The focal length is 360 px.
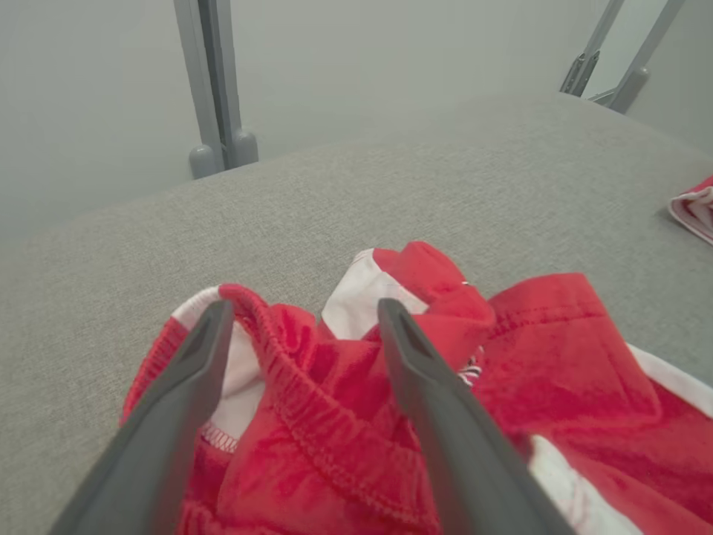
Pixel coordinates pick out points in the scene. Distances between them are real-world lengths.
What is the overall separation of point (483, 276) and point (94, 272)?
230 millimetres

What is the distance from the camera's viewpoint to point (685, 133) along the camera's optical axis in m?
0.885

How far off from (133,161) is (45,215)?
0.442ft

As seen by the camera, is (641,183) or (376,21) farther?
(376,21)

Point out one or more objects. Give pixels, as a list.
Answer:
- elastic waistband (313,415)

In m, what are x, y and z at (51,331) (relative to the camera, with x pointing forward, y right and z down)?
(0.162, -0.152, 0.031)

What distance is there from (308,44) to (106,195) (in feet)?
1.218

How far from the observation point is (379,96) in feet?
2.325

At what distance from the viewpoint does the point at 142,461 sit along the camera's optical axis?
2.16 inches

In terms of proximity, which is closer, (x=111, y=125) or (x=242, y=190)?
(x=242, y=190)

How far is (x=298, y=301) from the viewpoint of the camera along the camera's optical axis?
196 millimetres

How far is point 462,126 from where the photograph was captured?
0.402m

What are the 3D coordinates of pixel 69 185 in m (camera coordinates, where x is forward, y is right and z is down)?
(0.437, -0.376, -0.109)

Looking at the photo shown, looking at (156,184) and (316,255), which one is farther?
(156,184)

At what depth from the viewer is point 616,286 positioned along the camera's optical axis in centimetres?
24.5

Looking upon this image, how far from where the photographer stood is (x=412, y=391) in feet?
0.260

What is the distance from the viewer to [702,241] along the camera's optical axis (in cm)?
30.0

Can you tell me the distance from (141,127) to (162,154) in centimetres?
4.7
